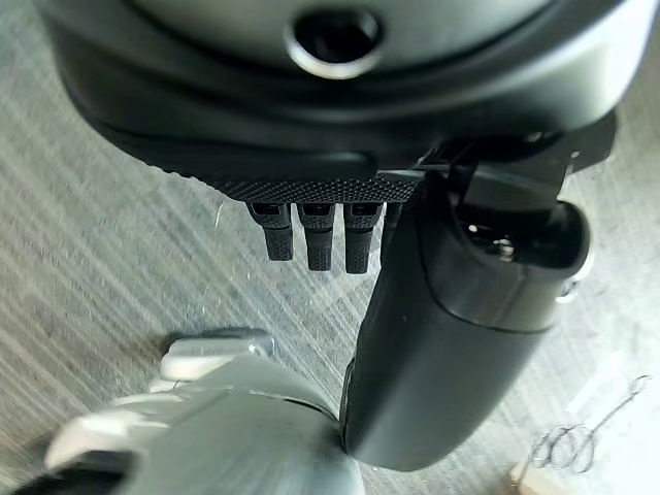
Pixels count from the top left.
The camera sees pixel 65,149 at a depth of 54.6 cm.
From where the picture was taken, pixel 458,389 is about 6.8 cm away.
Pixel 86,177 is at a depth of 56.2 cm.
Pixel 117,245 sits 59.4 cm from the camera.
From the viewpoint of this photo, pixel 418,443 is 8.2 cm away.
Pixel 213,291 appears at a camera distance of 66.5 cm.
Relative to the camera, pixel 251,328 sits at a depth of 70.3 cm.
